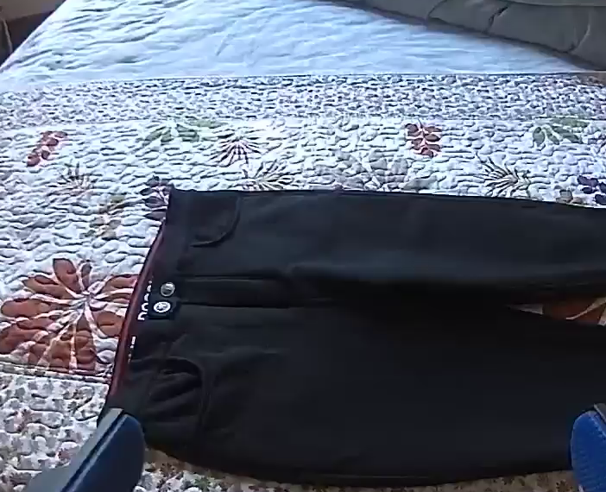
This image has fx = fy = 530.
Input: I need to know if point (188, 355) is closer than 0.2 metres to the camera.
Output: no
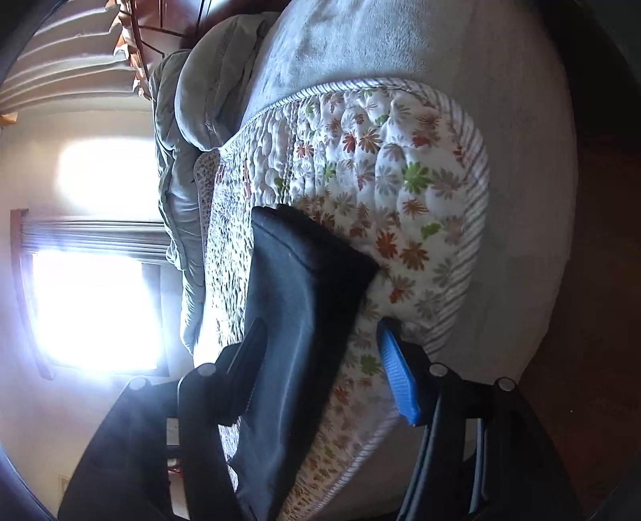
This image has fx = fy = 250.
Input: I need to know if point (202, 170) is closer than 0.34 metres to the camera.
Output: no
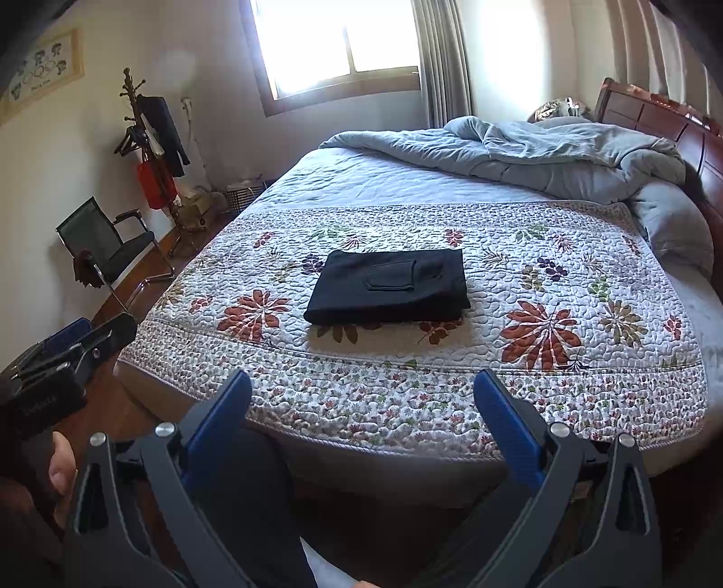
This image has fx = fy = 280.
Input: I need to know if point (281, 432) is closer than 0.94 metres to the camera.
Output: yes
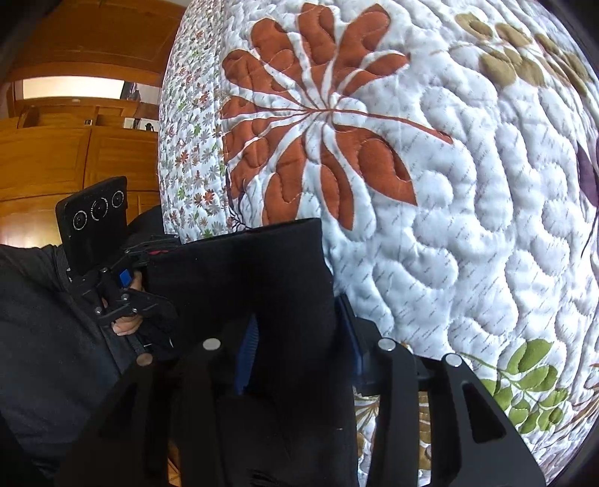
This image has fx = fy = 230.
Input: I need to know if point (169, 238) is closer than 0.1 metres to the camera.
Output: no
